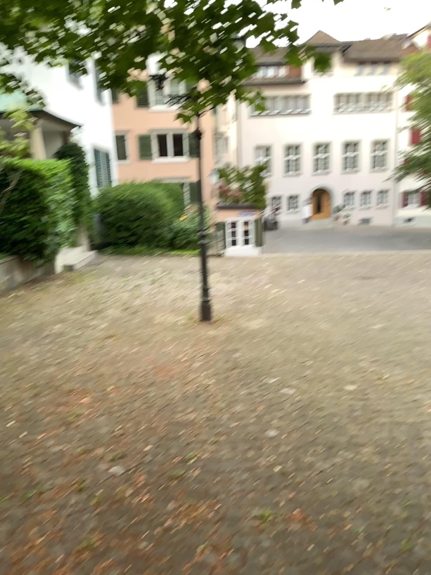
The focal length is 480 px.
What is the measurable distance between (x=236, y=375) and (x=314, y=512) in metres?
2.11

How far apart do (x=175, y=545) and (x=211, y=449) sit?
918mm

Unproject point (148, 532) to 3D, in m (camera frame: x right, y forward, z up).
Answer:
(-0.33, 2.29, -1.18)

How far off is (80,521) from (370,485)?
1.54m

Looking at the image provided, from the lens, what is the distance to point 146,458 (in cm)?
299

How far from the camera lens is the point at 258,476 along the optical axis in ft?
9.05

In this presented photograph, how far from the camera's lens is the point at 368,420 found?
346cm

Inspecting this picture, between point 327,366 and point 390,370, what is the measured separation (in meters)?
0.57

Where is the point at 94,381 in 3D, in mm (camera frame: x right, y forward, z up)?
(-1114, 4363, -876)

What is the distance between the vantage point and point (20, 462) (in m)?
2.98

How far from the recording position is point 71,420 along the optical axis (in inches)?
141

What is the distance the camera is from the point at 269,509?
2445mm

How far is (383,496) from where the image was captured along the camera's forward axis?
252cm

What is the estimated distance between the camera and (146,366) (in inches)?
188

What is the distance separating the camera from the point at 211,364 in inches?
189

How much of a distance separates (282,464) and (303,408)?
860mm

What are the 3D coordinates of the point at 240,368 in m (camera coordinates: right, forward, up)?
(0.23, 4.66, -0.80)
